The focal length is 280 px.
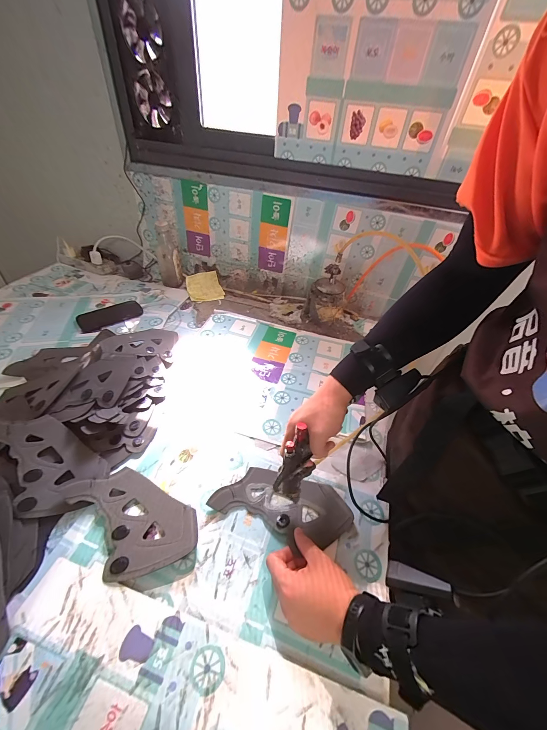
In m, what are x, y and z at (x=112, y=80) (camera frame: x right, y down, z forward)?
(-0.398, -0.702, 0.686)

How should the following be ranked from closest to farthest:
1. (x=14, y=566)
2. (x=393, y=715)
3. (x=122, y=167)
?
(x=393, y=715) < (x=14, y=566) < (x=122, y=167)

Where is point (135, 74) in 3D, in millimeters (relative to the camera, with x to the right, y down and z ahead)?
(-365, -768, 735)

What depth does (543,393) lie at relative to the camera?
0.714ft

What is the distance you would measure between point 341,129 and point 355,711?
3.394 feet

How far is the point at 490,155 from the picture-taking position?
257 millimetres

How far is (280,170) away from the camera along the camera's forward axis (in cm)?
75.8

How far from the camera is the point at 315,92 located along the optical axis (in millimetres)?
646

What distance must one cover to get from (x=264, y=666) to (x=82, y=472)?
39.3 cm

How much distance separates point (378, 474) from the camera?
0.525m

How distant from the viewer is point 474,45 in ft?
1.785

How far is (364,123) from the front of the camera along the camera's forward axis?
25.87 inches

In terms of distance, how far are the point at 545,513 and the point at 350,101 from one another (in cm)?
84.5

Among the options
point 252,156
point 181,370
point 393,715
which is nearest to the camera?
point 393,715

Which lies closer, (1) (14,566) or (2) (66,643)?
(2) (66,643)

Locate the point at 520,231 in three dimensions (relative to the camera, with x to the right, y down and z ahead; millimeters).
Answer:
(240, -130, 270)

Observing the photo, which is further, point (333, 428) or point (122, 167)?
point (122, 167)

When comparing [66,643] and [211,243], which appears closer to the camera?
[66,643]

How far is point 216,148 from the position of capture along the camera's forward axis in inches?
30.50

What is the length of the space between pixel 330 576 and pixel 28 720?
0.354 m

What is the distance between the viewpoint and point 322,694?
319 mm

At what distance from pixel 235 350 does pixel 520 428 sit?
0.617 metres

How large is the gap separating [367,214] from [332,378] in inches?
23.10
